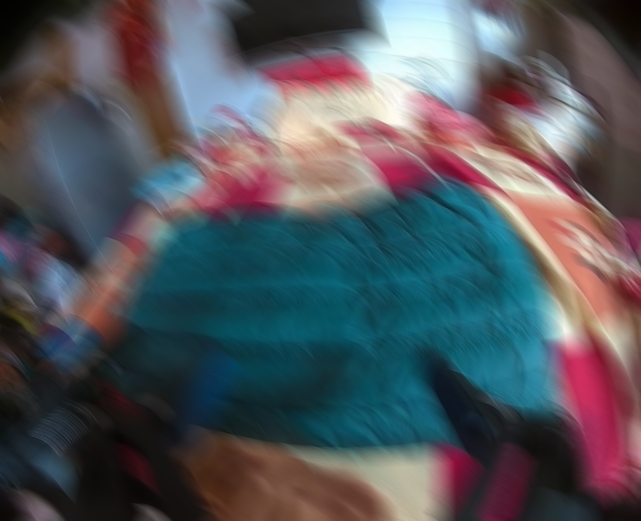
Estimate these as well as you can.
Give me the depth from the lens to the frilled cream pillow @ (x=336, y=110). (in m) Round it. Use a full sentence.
As far as I can tell, the frilled cream pillow @ (x=336, y=110) is 0.96 meters from the camera.

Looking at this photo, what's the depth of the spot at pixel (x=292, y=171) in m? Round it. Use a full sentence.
From the lens, the spot at pixel (x=292, y=171) is about 0.68 meters away.

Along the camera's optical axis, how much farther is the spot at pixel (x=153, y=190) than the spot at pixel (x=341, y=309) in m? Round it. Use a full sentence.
Relative to the camera, the spot at pixel (x=153, y=190) is deeper than the spot at pixel (x=341, y=309) by 0.80 meters.

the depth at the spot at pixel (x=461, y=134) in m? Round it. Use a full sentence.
The spot at pixel (x=461, y=134) has a depth from the camera of 0.76 meters.

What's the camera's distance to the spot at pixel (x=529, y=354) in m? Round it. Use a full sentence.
The range from the camera to the spot at pixel (x=529, y=354) is 0.12 meters.

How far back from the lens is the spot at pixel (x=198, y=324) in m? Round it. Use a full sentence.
In camera coordinates, the spot at pixel (x=198, y=324) has a depth of 0.18 meters.

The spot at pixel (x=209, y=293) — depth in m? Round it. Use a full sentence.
The estimated depth of the spot at pixel (x=209, y=293) from the camera is 0.20 meters.

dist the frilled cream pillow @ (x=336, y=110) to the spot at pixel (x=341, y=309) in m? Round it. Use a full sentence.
The direct distance between the frilled cream pillow @ (x=336, y=110) and the spot at pixel (x=341, y=309) works out to 1.16 meters.

